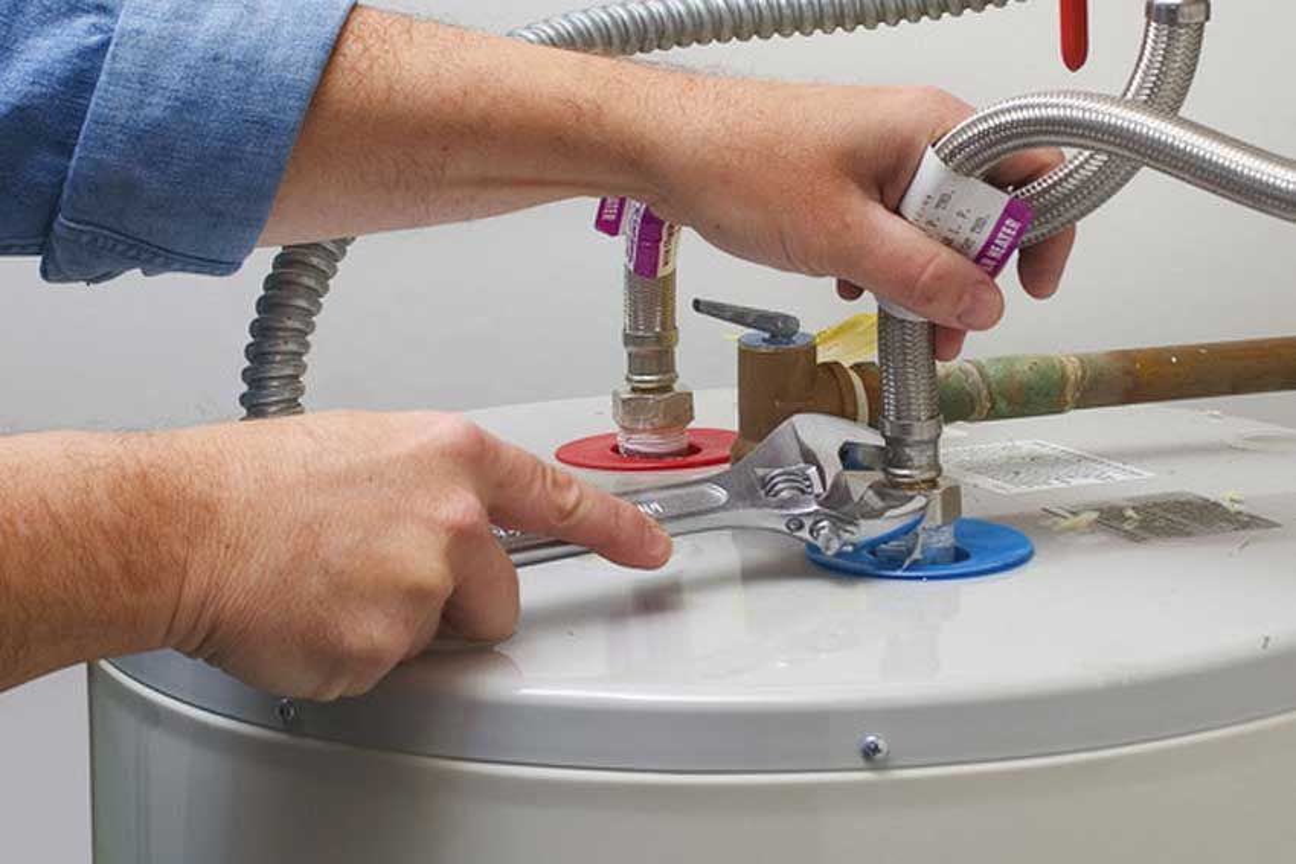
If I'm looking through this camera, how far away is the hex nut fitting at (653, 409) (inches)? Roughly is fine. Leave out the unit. 43
